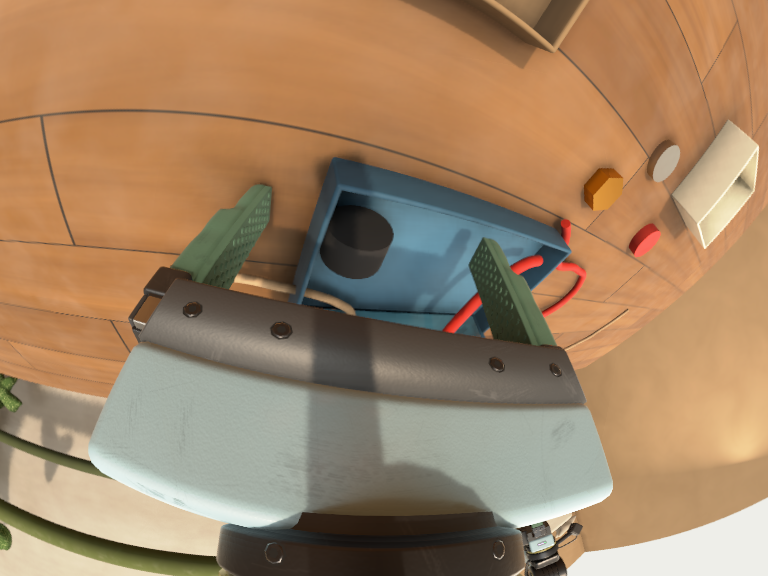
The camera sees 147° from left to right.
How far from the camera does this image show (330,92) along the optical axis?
105 mm

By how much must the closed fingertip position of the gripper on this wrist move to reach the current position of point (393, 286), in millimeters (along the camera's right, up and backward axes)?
(10, -30, -70)

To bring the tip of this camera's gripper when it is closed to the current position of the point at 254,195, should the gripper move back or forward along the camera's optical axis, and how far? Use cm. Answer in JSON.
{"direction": "back", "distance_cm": 2.8}

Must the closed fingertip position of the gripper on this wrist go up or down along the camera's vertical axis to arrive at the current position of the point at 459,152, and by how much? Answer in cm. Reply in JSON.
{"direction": "up", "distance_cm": 3.9}

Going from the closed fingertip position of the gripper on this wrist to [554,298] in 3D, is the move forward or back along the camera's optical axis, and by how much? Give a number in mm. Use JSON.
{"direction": "forward", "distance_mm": 166}

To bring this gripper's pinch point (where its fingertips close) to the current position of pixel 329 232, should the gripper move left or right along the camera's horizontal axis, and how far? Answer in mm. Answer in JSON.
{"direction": "left", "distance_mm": 22}

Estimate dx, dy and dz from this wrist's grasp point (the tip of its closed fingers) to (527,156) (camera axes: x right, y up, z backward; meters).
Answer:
(0.087, 0.045, 0.000)

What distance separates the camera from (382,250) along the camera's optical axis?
0.139 metres

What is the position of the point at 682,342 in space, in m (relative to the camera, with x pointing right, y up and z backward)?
(2.062, -0.376, -1.311)

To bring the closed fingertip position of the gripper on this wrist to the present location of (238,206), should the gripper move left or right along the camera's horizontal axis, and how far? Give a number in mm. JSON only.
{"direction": "left", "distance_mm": 58}

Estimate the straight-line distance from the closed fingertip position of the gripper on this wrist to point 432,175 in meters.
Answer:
0.041

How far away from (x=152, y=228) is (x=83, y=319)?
152 millimetres

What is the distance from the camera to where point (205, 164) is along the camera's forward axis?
11.5cm

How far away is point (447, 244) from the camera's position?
0.636 ft

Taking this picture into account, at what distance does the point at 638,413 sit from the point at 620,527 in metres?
1.027

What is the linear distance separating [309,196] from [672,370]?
8.099 feet

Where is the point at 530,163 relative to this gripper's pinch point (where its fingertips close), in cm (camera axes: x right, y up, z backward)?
(9.1, 4.3, -0.5)

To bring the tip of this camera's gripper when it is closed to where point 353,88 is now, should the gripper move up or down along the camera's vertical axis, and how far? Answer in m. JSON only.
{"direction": "up", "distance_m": 0.052}

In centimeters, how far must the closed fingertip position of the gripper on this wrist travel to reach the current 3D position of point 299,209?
4.3

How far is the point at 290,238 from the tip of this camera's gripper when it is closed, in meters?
0.054
